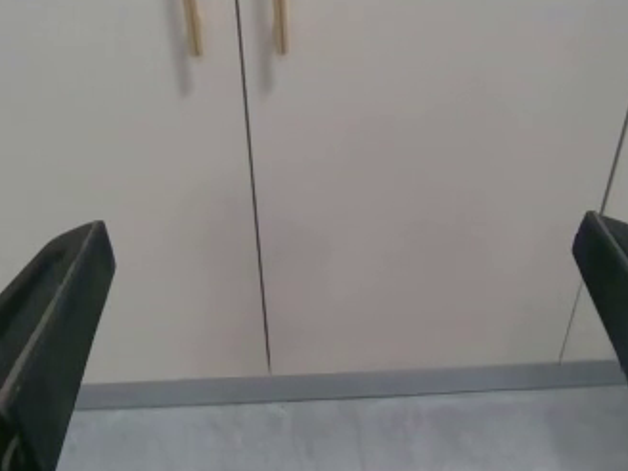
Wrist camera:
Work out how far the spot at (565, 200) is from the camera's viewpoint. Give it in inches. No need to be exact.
Somewhere near 29 inches.
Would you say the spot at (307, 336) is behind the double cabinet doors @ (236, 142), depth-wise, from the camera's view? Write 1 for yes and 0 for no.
1
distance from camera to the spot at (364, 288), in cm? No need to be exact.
78 centimetres or so.
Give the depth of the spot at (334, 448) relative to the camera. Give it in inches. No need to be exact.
Close to 35 inches.
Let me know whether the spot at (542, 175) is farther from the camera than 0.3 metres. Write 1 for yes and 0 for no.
1
